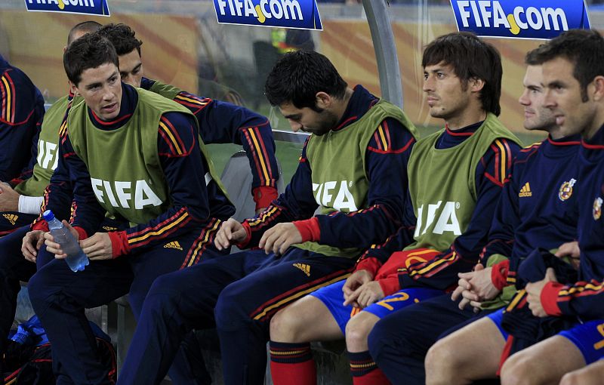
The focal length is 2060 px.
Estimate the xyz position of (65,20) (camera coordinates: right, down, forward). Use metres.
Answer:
(-1.86, -1.36, 16.19)

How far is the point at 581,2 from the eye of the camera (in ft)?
27.7

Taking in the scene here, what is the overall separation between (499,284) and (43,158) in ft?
15.0

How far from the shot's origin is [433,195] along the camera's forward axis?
736 centimetres

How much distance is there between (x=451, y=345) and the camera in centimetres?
613

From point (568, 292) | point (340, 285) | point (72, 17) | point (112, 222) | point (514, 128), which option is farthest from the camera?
point (72, 17)

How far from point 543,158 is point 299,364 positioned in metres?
1.27

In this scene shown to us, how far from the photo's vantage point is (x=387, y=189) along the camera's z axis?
779cm

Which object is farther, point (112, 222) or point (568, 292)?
point (112, 222)

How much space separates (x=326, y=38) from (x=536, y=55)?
7.00 m

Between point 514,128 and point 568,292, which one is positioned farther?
point 514,128

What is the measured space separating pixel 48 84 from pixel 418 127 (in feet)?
15.3

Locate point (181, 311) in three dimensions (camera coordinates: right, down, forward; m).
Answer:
(-0.46, 0.46, 7.93)

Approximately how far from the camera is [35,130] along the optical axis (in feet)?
36.4

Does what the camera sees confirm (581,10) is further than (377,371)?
Yes

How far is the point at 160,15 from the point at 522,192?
944cm

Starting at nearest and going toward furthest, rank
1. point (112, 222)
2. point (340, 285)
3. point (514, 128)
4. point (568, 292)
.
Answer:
point (568, 292), point (340, 285), point (112, 222), point (514, 128)

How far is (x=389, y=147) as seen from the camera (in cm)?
784

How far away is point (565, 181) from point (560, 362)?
2.82 ft

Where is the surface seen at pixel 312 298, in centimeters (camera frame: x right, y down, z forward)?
(4, 38, 742)

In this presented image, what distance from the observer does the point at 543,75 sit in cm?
632

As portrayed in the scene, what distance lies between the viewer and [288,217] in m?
8.65

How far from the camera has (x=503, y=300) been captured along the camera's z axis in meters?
6.63
